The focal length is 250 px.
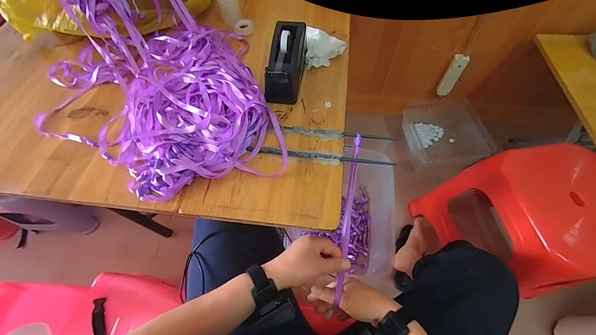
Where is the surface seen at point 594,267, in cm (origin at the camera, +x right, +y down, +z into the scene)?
(67.1, 22.6, 56.6)

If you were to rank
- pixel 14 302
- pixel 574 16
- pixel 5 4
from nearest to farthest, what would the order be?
pixel 5 4 < pixel 14 302 < pixel 574 16

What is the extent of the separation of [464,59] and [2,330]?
5.301 feet

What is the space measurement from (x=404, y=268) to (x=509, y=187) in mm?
408

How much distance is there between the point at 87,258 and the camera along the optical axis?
3.771 ft

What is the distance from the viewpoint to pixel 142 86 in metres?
0.469

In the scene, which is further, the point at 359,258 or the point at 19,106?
the point at 359,258

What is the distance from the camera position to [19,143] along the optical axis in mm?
439

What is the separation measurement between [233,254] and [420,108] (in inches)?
43.06

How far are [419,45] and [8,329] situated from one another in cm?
151.0

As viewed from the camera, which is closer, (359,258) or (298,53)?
(298,53)

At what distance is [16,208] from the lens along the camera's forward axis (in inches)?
36.95

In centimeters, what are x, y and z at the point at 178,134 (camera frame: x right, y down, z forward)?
(-19.5, -5.3, 40.9)

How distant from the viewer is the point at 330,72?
49.9 centimetres

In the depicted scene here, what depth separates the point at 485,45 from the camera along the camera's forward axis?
97.7cm

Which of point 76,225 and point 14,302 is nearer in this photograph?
point 14,302

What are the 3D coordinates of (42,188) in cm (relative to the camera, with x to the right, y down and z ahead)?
(-40.0, 3.3, 39.2)

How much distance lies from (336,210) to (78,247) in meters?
1.328

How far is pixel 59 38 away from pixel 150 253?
1113mm

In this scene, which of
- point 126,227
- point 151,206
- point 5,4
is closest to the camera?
point 151,206

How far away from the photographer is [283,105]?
18.08 inches

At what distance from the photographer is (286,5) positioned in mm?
612

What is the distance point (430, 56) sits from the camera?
3.438 ft
